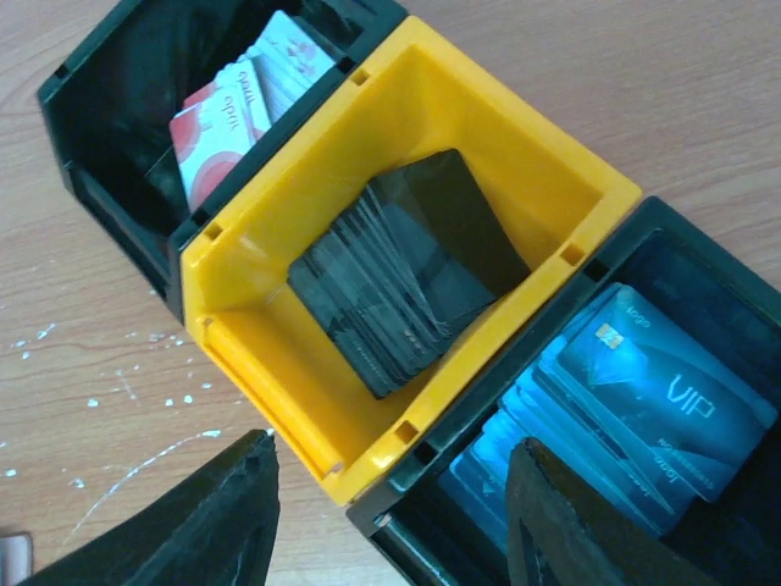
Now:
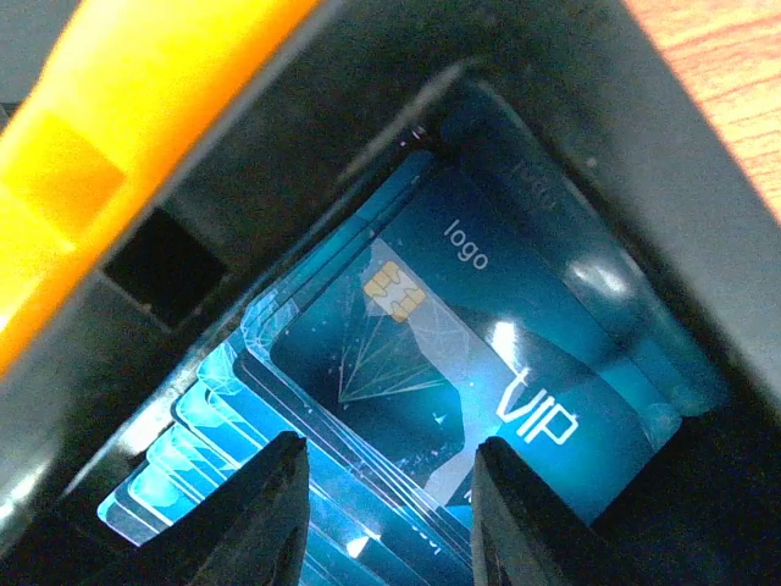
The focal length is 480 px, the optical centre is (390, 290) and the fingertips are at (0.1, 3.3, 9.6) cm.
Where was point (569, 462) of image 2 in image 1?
[714, 429]
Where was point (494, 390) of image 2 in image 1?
[664, 385]
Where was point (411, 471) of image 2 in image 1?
[628, 424]
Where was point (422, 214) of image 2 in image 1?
[616, 304]
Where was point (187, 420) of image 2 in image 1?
[506, 406]
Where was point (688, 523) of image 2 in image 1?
out of view
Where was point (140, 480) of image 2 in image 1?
[477, 444]
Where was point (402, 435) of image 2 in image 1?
[621, 404]
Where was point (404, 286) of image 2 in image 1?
[613, 333]
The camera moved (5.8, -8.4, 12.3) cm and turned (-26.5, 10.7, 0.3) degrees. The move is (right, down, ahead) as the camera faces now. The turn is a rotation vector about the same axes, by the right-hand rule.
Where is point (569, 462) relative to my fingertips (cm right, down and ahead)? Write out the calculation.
Match in image 1: (714, 429)
Lens distortion: small
Corrected for the turn = (714, 429) rotated by (26.5, -10.7, -0.3) degrees = (591, 198)
Disparity in y = 198 − 462 = -264 px
Pixels from centre = 198 − 290 = -92 px
Depth = (focal length × move down − pixels from centre × move ahead) ÷ disparity = (480 × (-8.4) − (-92) × 12.3) ÷ (-264) = (-4032 − (-1131.6)) ÷ (-264) = -2900.4 ÷ (-264) = 11.0 cm
Right of the camera = (x − centre x) × depth ÷ focal length = (569 − 390) × 11.0 ÷ 480 = 4.1 cm
Down from the camera = (y − centre y) × depth ÷ focal length = (462 − 290) × 11.0 ÷ 480 = 3.9 cm
Offset = (right, down, depth) − fingertips = (4.1, 3.9, 11.0) − (0.1, 3.3, 9.6) = (4.0, 0.6, 1.4) cm
Between the fingers? maybe
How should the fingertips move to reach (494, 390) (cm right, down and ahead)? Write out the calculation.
Match in image 1: (664, 385)
Lens distortion: small
Corrected for the turn = (664, 385) rotated by (26.5, -10.7, -0.3) degrees = (558, 158)
Disparity in y = 158 − 390 = -232 px
Pixels from centre = 158 − 290 = -132 px
Depth = (focal length × move down − pixels from centre × move ahead) ÷ disparity = (480 × (-8.4) − (-132) × 12.3) ÷ (-232) = (-4032 − (-1623.6)) ÷ (-232) = -2408.4 ÷ (-232) = 10.4 cm
Right of the camera = (x − centre x) × depth ÷ focal length = (494 − 390) × 10.4 ÷ 480 = 2.3 cm
Down from the camera = (y − centre y) × depth ÷ focal length = (390 − 290) × 10.4 ÷ 480 = 2.2 cm
Offset = (right, down, depth) − fingertips = (2.3, 2.2, 10.4) − (0.1, 3.3, 9.6) = (2.2, -1.1, 0.8) cm
Between the fingers? maybe
